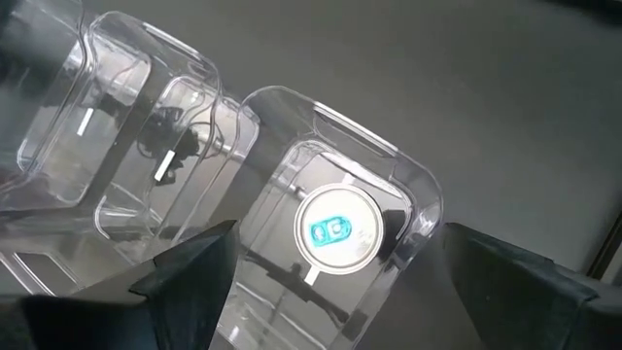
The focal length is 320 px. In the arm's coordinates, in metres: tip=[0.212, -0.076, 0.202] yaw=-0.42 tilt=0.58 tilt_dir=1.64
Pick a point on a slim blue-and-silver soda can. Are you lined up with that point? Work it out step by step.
Slim blue-and-silver soda can: pixel (338, 228)
Going straight down, the gripper lands at: (369, 228)
Error right in the picture ≈ -0.018 m
Error up in the picture ≈ -0.001 m
Picture right, in the arm's axes = (cos(yaw), sin(yaw)) = (cos(-0.42), sin(-0.42)) = (0.913, -0.408)
Picture up, in the arm's axes = (-sin(yaw), cos(yaw)) = (0.408, 0.913)
Move = error right * picture right + error up * picture up = -0.018 * (0.913, -0.408) + (-0.001) * (0.408, 0.913) = (-0.017, 0.006) m
Goal = tip + move = (0.212, -0.076) + (-0.017, 0.006) = (0.195, -0.070) m
Distance to move = sqrt((-0.017)^2 + 0.006^2) = 0.018 m
Lined up (within 0.02 m)? 0.018 < 0.02, so yes
